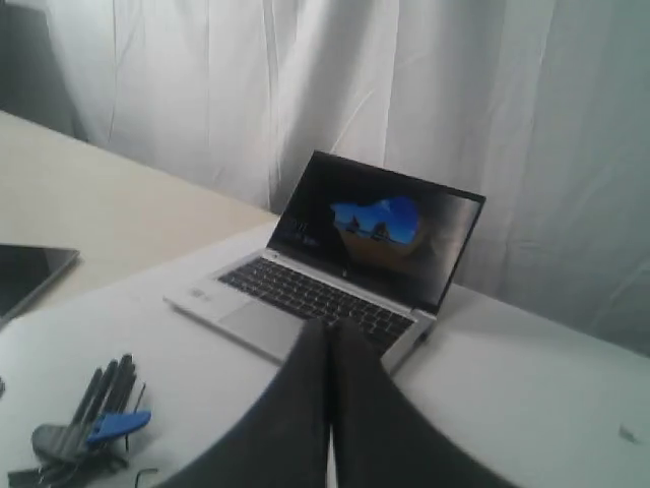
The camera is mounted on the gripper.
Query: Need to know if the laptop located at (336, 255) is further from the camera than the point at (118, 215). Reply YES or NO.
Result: NO
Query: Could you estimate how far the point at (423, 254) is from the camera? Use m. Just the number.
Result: 0.708
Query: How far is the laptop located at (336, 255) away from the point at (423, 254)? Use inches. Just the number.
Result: 5.1
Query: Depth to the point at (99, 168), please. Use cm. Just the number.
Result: 112.2
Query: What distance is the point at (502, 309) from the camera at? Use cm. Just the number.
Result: 75.2
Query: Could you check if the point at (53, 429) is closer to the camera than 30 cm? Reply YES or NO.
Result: NO
